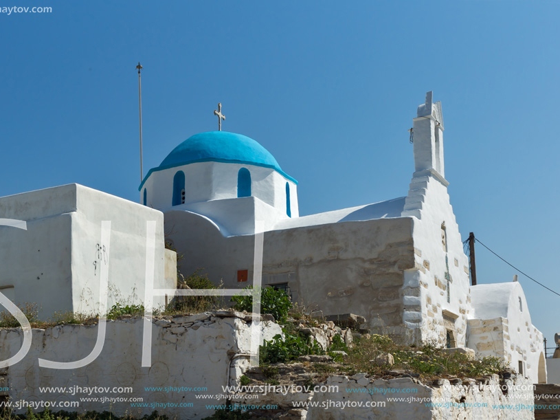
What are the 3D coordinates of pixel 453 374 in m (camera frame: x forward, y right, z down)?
(8.40, 2.20, 2.08)

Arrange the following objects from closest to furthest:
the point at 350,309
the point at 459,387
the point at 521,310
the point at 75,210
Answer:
the point at 459,387 → the point at 75,210 → the point at 350,309 → the point at 521,310

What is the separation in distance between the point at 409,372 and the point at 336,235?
5866mm

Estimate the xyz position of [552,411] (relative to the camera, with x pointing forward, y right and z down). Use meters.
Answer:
(12.37, 5.07, 3.75)

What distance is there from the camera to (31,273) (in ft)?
34.1

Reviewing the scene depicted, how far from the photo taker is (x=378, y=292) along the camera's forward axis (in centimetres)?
1251

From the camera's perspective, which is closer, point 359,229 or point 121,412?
point 121,412

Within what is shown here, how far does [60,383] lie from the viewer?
8.94 meters

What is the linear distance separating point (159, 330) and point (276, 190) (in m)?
8.22

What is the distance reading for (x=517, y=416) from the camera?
9.59 metres

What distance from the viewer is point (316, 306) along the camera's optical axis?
12744 millimetres

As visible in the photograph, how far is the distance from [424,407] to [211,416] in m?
2.51

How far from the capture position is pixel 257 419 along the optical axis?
7.59 metres

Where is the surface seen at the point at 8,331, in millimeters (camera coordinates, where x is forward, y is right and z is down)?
(9397, -3903, 1749)

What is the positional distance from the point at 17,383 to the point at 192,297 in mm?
3528

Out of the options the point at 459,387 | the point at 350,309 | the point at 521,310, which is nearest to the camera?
the point at 459,387

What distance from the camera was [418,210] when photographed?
1315cm

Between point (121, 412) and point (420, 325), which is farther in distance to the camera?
point (420, 325)

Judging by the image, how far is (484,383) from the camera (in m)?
8.42

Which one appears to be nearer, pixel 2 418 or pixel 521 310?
pixel 2 418

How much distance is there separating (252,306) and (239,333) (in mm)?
1223

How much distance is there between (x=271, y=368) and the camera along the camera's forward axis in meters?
8.03

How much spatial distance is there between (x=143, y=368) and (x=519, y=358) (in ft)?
33.6
